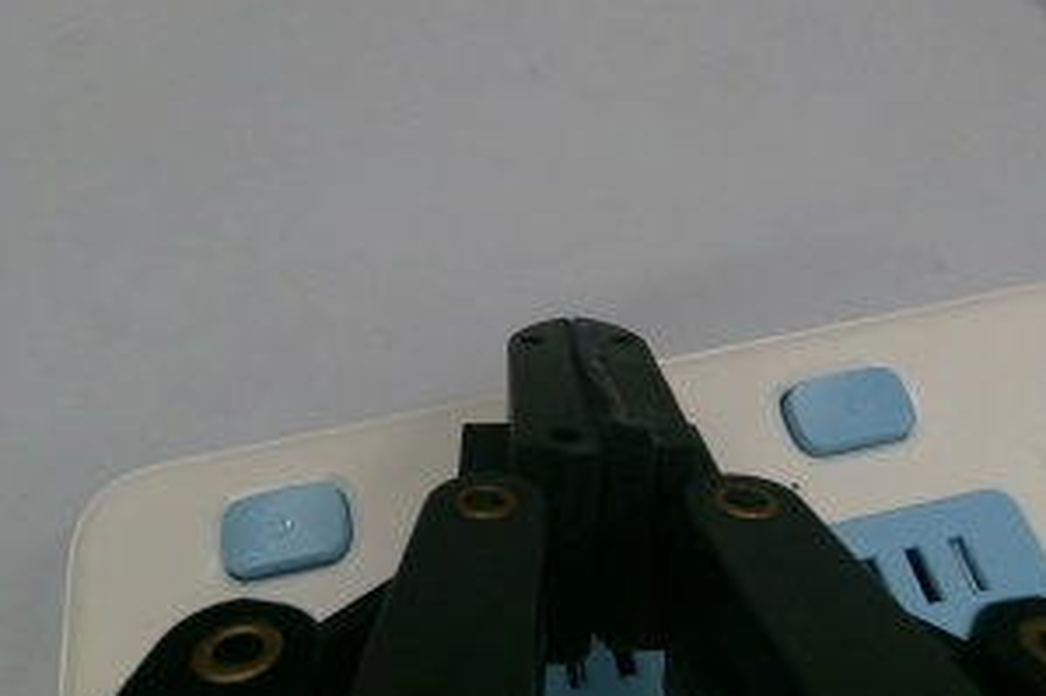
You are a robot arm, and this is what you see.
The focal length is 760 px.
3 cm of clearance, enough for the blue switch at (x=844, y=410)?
Yes
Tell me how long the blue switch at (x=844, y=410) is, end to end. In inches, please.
0.8 in
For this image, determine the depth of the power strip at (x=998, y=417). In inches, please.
4.4 in
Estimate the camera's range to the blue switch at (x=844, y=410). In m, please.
0.111 m
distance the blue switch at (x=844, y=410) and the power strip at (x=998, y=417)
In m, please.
0.023 m
